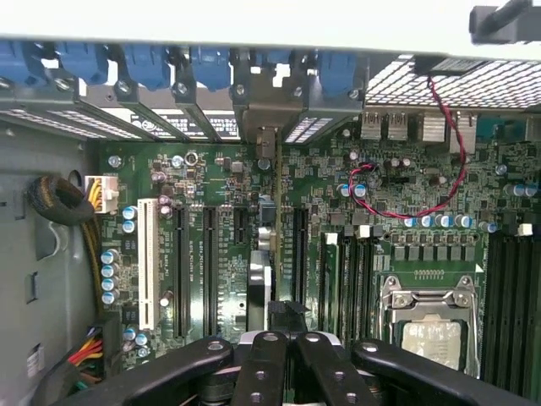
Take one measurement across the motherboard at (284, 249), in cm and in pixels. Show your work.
Real size ≈ 27.4 cm
Endpoints: (102, 245), (488, 254)
Size in the image = √((488 − 102)² + (254 − 245)²) = 386 px
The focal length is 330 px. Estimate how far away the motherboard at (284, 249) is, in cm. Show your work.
Depth = focal length × real size / size in the image = 330 × 27.4 / 386 = 23.4 cm
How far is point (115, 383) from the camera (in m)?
0.081
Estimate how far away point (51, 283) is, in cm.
18.3
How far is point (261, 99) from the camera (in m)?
0.118
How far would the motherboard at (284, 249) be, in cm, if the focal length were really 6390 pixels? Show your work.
Depth = focal length × real size / size in the image = 6390 × 27.4 / 386 = 453.6 cm
